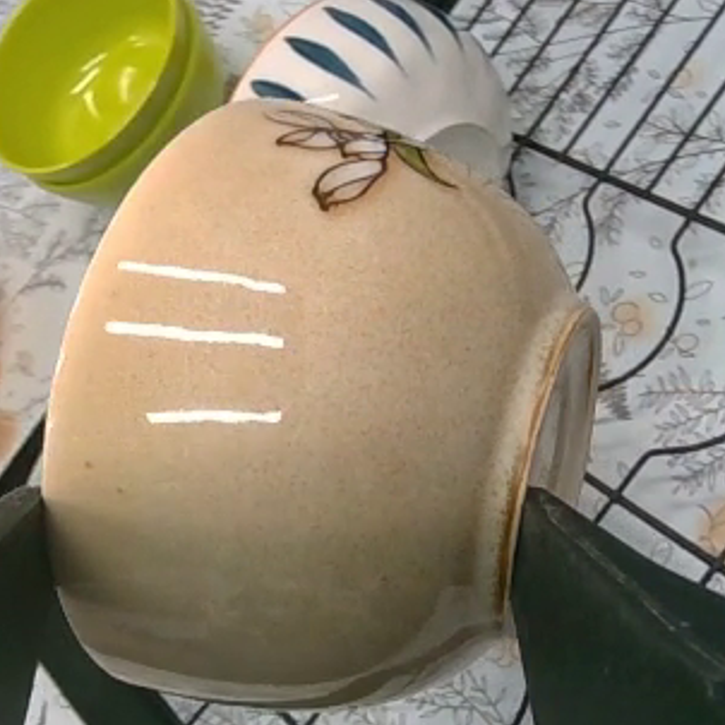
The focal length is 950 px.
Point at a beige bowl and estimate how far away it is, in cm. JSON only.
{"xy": [330, 354], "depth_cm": 12.9}
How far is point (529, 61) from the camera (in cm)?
38.3
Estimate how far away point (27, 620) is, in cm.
13.0
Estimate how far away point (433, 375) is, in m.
0.131
